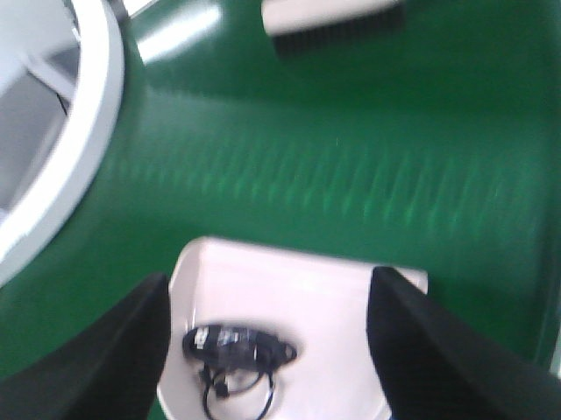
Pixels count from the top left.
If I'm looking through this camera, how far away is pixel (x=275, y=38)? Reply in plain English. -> Looks like 51.4cm.
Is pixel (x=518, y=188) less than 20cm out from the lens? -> No
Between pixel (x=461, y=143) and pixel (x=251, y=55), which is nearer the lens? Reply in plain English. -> Pixel (x=461, y=143) is closer.
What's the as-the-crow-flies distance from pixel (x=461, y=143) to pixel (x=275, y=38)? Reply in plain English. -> It's about 24.8cm.
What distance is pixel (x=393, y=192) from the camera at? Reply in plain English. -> Looks like 40.0cm.
